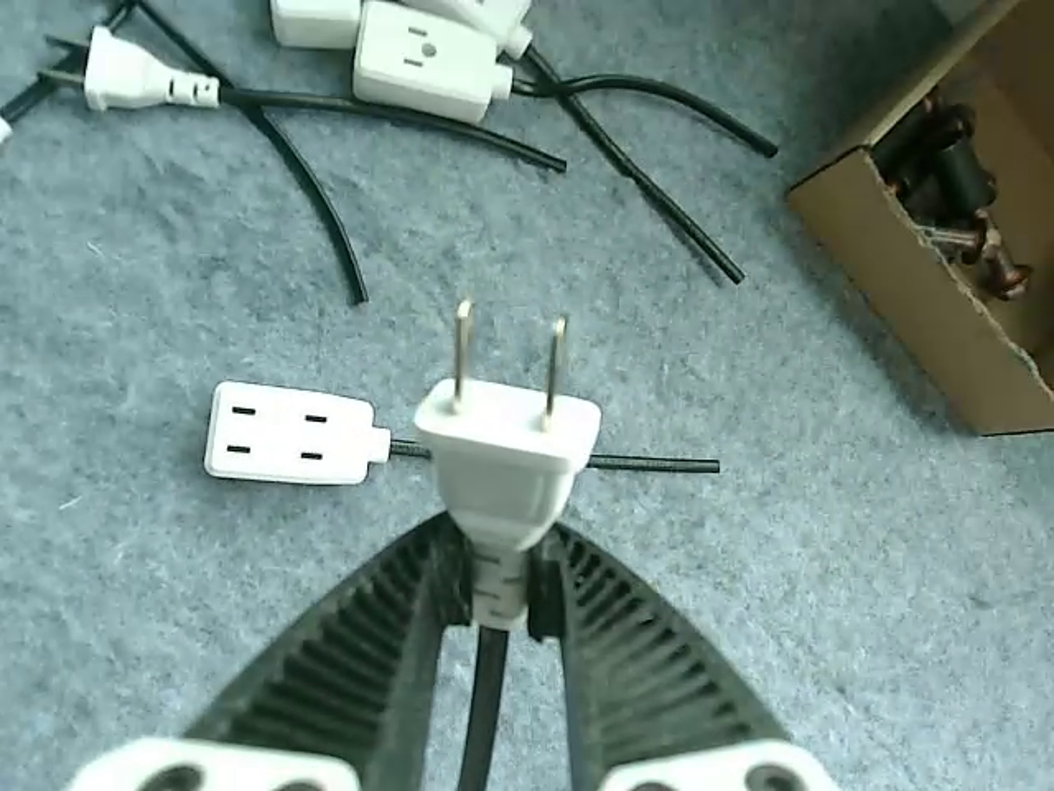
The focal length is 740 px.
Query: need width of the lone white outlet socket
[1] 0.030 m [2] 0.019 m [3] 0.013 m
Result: [1]
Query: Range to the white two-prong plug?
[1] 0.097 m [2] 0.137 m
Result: [1]
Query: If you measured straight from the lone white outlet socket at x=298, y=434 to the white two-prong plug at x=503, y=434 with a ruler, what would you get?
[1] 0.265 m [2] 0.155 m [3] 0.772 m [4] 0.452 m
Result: [2]
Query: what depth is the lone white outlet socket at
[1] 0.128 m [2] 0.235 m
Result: [2]
